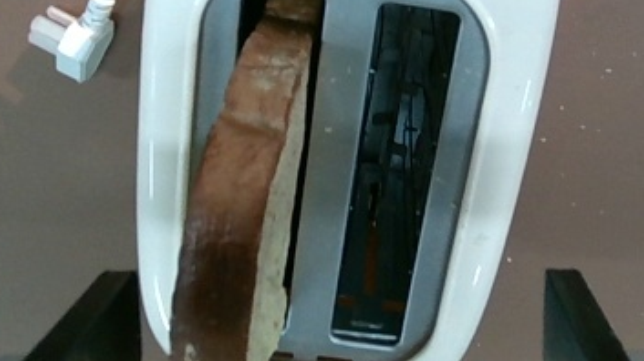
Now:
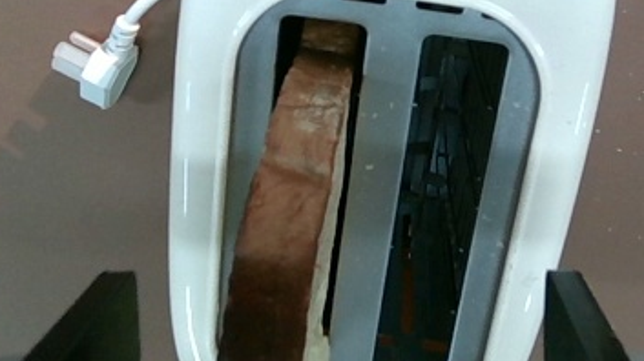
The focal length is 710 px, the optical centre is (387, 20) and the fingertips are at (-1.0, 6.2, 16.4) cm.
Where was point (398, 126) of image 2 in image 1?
[355, 91]
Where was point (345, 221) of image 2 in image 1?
[306, 180]
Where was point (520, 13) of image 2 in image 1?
out of view
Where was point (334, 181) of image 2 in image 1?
[290, 136]
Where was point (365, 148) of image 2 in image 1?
[324, 112]
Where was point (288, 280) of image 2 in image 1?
[239, 222]
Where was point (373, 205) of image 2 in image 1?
[332, 166]
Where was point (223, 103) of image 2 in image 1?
[187, 65]
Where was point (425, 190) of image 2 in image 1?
[390, 160]
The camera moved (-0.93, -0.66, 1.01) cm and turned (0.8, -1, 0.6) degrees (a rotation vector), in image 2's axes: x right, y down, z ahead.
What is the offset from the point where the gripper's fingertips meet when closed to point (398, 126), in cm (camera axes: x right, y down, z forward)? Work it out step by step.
In image 1: (355, 91)
Lens distortion: small
Without the rotation = (355, 91) rotated by (-0.8, 1, -0.6) degrees = (368, 101)
Shift in x = 368 - 398 = -30 px
Pixels from centre = 368 - 387 = -19 px
Depth = (focal length * move right - pixels from centre * move ahead) / shift = (710 * (-0.93) - (-19) * 1.01) / (-30) = (-660.3 - (-19.19)) / (-30) = -641.11 / (-30) = 21.4 cm
Right of the camera = (x - centre x) * depth / focal length = (398 - 387) * 21.4 / 710 = 0.3 cm
Down from the camera = (y - centre y) * depth / focal length = (126 - 20) * 21.4 / 710 = 3.2 cm
Offset = (right, down, depth) - fingertips = (0.3, 3.2, 21.4) - (-1.0, 6.2, 16.4) = (1.3, -3.0, 5.0) cm
Would closing now pinch that exact spot? no
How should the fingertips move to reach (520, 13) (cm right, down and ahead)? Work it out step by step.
In image 1: out of view, so can't triangulate
Estimated depth ≈ 19.8 cm
Right of the camera = (x - centre x) * depth / focal length = (520 - 387) * 19.8 / 710 = 3.7 cm
Down from the camera = (y - centre y) * depth / focal length = (13 - 20) * 19.8 / 710 = -0.2 cm
Offset = (right, down, depth) - fingertips = (3.7, -0.2, 19.8) - (-1.0, 6.2, 16.4) = (4.7, -6.4, 3.4) cm
Would closing now pinch that exact spot? no
